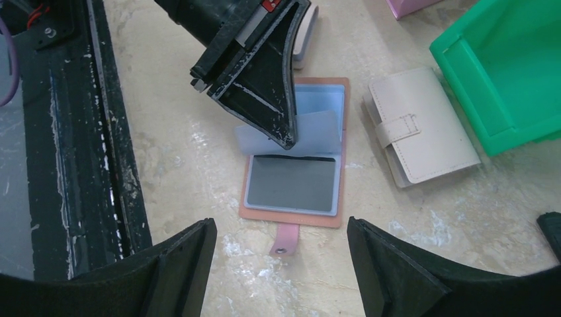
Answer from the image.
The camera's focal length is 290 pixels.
<question>Numbering the items starting from the image's right edge, which gets number 1, the dark grey credit card at x=294, y=181 or the beige snap wallet?</question>
<answer>the beige snap wallet</answer>
<question>To push the dark grey credit card at x=294, y=181 toward the beige snap wallet, should I put my hand on the left or right side of the dark grey credit card at x=294, y=181, as seen from the camera?</question>
<answer>left</answer>
